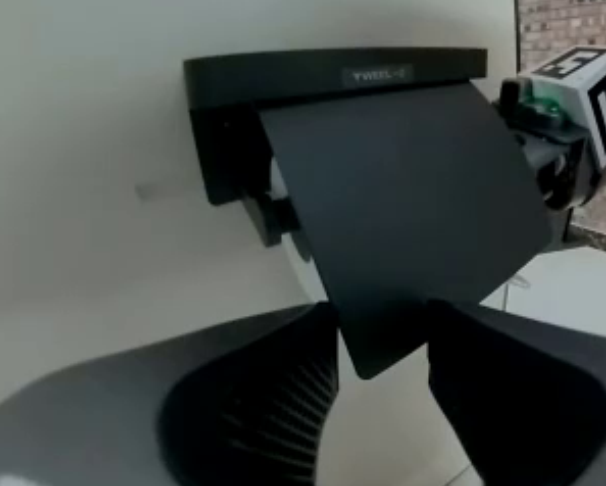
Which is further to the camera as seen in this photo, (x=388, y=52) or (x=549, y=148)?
(x=549, y=148)

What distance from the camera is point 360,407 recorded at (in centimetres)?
39.7

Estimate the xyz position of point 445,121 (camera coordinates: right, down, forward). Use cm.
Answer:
(6.2, -5.2, 11.7)

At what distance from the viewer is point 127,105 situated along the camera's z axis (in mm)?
180

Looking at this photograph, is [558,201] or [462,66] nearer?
[462,66]

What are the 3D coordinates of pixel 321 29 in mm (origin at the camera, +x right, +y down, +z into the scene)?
(7, -160, 197)

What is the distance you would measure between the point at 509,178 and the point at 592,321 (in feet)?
5.277

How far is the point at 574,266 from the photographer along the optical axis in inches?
53.85

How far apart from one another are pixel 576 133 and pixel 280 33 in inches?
8.39

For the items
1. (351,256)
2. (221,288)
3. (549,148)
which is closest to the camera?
(351,256)

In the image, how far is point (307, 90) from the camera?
113 millimetres

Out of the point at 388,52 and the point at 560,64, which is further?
the point at 560,64

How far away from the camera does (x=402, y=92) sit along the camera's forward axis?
0.119m

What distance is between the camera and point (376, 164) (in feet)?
0.360

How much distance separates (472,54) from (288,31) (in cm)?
13.5

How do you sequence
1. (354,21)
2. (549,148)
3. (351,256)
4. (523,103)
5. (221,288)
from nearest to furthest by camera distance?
(351,256) → (549,148) → (523,103) → (354,21) → (221,288)

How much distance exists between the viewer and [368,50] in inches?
4.34

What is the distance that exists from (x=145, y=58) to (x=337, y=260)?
0.177 m

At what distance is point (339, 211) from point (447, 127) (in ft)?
0.207

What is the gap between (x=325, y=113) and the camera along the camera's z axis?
0.114 meters

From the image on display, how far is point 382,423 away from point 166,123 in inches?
18.26

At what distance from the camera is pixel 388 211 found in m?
0.110

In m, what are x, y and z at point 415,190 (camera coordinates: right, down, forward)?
(0.043, -0.019, 0.111)
